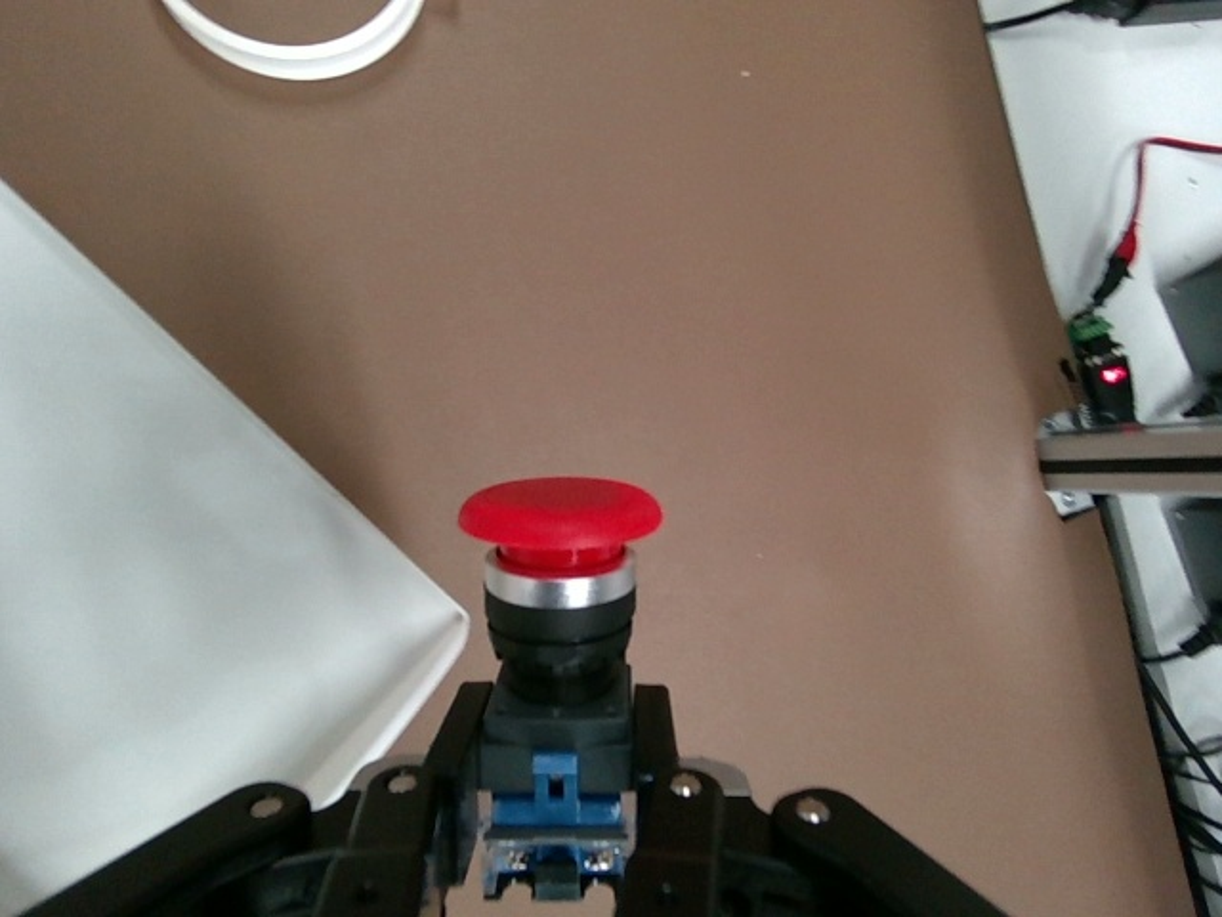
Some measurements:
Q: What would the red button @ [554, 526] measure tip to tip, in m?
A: About 0.036m
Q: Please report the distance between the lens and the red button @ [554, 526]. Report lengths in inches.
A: About 5.1in
